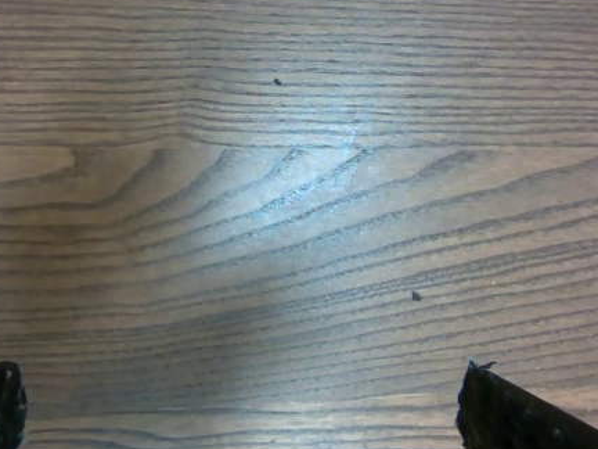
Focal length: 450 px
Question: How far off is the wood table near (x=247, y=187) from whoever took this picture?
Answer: Maybe 206 millimetres.

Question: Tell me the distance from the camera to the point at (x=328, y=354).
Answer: 218 millimetres from the camera.

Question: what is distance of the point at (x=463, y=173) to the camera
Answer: The depth is 227 millimetres.

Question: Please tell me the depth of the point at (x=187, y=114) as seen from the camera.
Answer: Around 199 millimetres.

